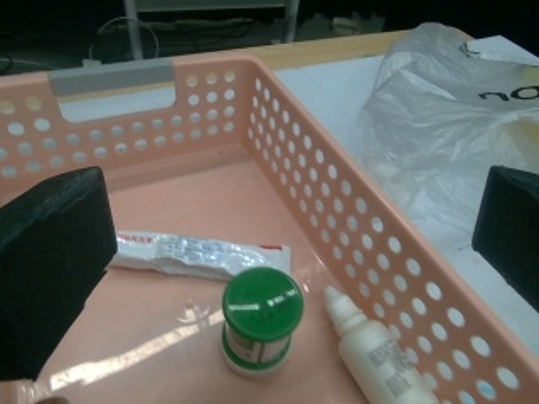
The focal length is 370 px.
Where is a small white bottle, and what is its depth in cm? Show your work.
Pixel: (388, 379)
Opposite edges: (348, 368), (392, 337)
Size in the image = sqrt((392 - 348)^2 + (368 - 337)^2) = 54 px
Physical size ≈ 2.9 cm
Distance = focal length * physical size / size in the image = 370 * 2.9 / 54 = 19.9 cm
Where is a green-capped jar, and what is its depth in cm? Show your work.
Pixel: (261, 300)
Opposite edges: (226, 322), (298, 322)
Size in the image = 298 - 226 = 72 px
Physical size ≈ 3.4 cm
Distance = focal length * physical size / size in the image = 370 * 3.4 / 72 = 17.5 cm
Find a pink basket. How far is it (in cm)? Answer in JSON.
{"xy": [223, 164], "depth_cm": 31.3}
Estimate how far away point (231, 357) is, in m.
0.194
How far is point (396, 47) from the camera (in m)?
0.401
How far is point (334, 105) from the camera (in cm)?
39.7
